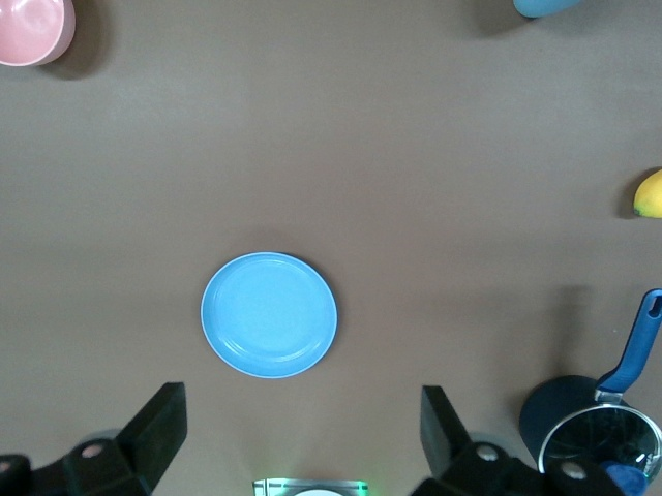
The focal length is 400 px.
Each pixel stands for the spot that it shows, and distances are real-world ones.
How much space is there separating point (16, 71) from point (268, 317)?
0.481 metres

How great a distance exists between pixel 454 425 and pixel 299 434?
1.984 ft

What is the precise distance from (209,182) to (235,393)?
1.106 feet

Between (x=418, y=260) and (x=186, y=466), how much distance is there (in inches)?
20.77

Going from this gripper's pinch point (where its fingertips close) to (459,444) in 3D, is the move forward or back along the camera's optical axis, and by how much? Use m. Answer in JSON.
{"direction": "back", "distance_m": 0.051}

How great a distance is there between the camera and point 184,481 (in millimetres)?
689

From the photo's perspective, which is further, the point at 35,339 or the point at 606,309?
the point at 35,339

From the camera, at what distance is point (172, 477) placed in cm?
68.9

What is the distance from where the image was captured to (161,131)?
1.800ft

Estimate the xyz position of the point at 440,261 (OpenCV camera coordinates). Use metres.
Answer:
(0.155, 0.018, 0.581)

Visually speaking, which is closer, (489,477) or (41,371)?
(489,477)

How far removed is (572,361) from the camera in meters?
0.613

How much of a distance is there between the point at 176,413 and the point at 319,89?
475 mm

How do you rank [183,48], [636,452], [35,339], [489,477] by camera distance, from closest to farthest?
[489,477] → [183,48] → [636,452] → [35,339]

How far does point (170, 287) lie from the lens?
1.978ft

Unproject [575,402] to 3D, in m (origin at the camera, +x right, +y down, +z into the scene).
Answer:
(0.338, 0.214, 0.554)

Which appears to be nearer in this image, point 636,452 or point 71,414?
point 636,452

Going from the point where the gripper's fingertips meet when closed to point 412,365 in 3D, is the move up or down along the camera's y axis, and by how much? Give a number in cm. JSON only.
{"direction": "down", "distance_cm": 12.1}

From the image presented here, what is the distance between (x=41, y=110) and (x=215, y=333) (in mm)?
394

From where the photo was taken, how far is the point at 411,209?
564mm

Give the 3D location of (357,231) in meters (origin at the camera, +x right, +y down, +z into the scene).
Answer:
(0.034, -0.025, 0.574)

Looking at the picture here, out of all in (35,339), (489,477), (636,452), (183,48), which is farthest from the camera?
(35,339)

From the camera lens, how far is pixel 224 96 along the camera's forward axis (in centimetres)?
53.5

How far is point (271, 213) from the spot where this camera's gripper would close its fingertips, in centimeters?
42.9

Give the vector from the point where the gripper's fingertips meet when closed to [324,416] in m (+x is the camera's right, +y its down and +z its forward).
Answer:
(-0.004, 0.213, 0.486)

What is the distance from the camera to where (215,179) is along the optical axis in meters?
0.562

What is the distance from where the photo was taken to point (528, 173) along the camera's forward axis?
0.547m
